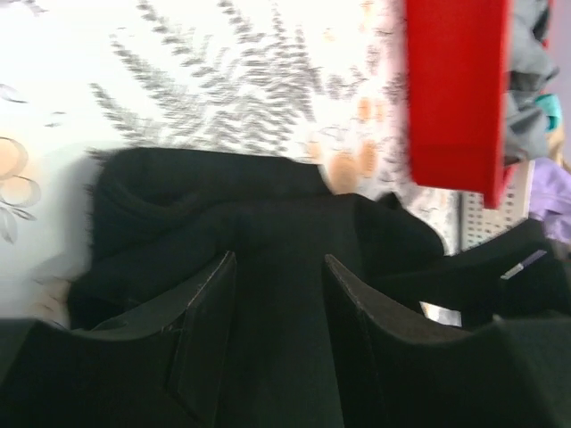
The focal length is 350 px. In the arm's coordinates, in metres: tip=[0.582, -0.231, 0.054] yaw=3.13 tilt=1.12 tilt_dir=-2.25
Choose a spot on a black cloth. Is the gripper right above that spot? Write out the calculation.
Black cloth: at (171, 209)
Going straight down, the gripper lands at: (230, 251)
Error right in the picture ≈ -0.034 m
Error up in the picture ≈ 0.023 m
Picture right, in the arm's axes = (cos(yaw), sin(yaw)) = (cos(3.13), sin(3.13)) = (-1.000, 0.012)
Picture up, in the arm's axes = (-sin(yaw), cos(yaw)) = (-0.012, -1.000)
Move = error right × picture right + error up × picture up = -0.034 × (-1.000, 0.012) + 0.023 × (-0.012, -1.000) = (0.034, -0.023) m
Target = tip + move = (0.582, -0.231) + (0.034, -0.023) = (0.616, -0.254) m
Length of the move = √(0.034² + (-0.023)²) = 0.041 m
Lined up (within 0.02 m)? 0.041 ≥ 0.02, so no
